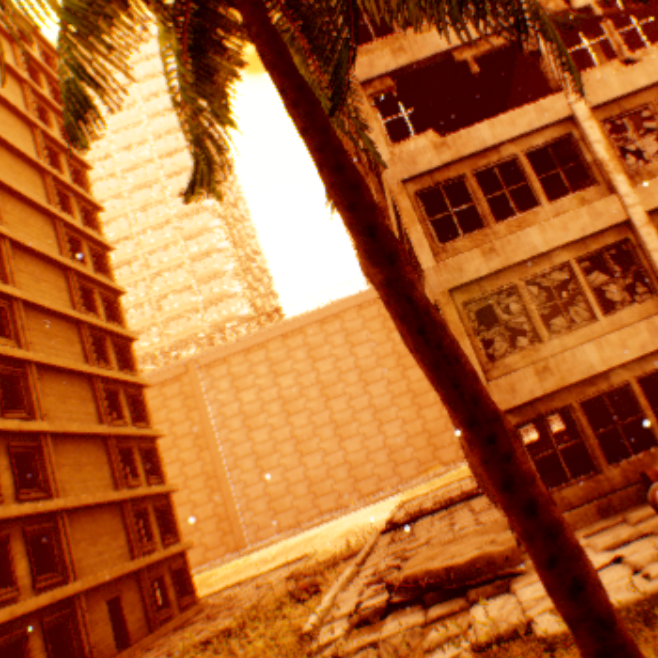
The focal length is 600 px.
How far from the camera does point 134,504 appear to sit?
31.2 metres

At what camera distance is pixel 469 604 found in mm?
10888

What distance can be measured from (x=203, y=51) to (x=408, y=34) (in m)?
12.4

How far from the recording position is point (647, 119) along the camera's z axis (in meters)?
24.0

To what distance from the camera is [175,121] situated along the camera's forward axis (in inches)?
3121

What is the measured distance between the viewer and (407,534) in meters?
23.7

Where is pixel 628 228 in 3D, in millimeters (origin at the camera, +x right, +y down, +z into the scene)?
(7125, -2394, 13339)

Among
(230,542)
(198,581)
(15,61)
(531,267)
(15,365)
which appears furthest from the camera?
(230,542)

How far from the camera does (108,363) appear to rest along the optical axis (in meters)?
33.9

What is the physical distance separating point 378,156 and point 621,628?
11.8 ft

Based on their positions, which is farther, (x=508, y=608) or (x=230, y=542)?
(x=230, y=542)

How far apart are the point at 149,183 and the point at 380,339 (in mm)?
38684

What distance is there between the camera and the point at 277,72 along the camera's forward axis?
11.4ft

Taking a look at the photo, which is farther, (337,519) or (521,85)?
(337,519)

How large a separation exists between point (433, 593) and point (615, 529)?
12.1ft

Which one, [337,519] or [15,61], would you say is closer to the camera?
[15,61]

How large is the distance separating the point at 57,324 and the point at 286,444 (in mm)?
32352

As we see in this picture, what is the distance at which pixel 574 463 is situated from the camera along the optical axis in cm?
2041

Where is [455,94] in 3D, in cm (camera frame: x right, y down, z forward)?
(395, -722, 1761)

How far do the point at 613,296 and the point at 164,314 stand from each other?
6125 centimetres

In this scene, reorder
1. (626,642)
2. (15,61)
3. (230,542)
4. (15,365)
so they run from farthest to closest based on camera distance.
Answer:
(230,542)
(15,61)
(15,365)
(626,642)

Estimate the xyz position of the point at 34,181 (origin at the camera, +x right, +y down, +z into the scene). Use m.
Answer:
(-15.22, -7.94, 33.21)

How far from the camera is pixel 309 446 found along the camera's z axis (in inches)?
2319
